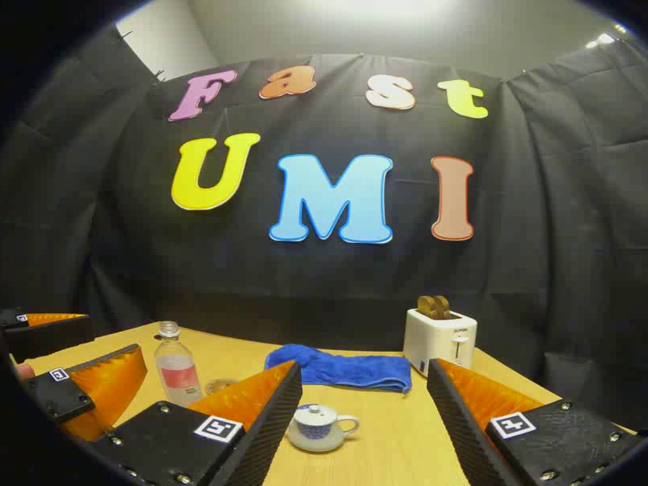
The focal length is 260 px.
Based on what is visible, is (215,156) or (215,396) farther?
(215,156)

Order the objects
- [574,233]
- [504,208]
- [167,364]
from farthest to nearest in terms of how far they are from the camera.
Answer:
[504,208]
[574,233]
[167,364]

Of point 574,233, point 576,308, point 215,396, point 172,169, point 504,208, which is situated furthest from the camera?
point 172,169

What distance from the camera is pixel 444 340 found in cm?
45.9

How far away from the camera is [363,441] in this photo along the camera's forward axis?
26.2 cm

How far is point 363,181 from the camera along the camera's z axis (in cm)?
74.6

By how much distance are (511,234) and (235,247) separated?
2.888 ft

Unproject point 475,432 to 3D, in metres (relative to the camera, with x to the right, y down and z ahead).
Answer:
(0.051, 0.078, 0.054)

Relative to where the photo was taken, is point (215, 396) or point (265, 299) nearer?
point (215, 396)

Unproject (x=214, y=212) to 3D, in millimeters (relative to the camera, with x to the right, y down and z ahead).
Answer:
(-361, -116, 775)

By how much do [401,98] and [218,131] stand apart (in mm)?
705

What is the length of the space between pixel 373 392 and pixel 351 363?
4.39 inches

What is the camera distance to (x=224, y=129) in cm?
82.4

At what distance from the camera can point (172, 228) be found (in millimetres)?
779

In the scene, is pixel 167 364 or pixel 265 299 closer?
pixel 167 364

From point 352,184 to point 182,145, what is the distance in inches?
27.35

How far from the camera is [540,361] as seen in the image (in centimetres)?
46.5

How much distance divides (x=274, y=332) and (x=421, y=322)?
43.6 centimetres

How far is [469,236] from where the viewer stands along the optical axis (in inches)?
27.62

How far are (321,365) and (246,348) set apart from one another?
10.57 inches

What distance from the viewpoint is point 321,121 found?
803mm

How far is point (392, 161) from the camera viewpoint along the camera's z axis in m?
0.75

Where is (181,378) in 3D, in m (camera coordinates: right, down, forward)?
(-0.203, 0.199, 0.258)
